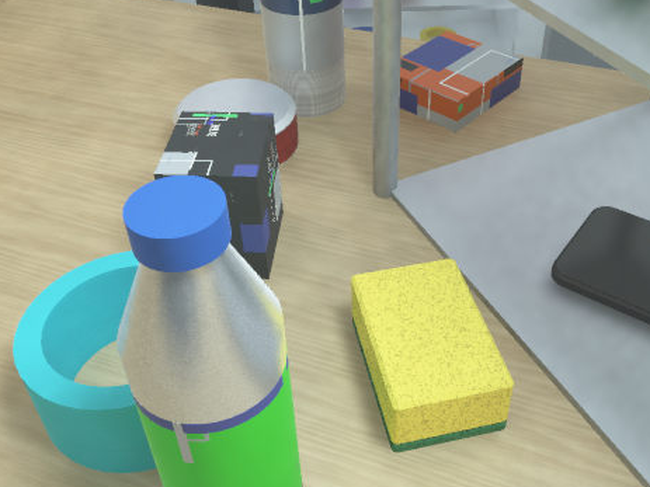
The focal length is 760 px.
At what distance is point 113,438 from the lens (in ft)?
1.11

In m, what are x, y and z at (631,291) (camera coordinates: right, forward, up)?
(0.168, 0.407, -0.026)

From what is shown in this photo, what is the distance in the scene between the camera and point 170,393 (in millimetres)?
241

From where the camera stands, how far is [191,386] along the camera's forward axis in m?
0.24

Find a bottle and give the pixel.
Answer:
(209, 376)

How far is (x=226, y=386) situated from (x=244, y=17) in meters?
0.54

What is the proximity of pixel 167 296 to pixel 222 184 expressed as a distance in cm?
17.9

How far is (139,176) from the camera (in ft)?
1.74

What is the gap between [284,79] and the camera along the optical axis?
1.840 ft

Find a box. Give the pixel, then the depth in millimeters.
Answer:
(456,79), 559 millimeters

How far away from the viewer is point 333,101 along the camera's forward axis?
22.72 inches

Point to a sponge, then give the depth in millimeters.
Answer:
(428, 355), 352 millimeters

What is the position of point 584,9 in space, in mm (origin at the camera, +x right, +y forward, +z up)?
(103, 294, 93)

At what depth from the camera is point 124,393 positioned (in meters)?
0.33

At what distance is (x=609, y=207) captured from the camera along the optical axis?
46.2 centimetres
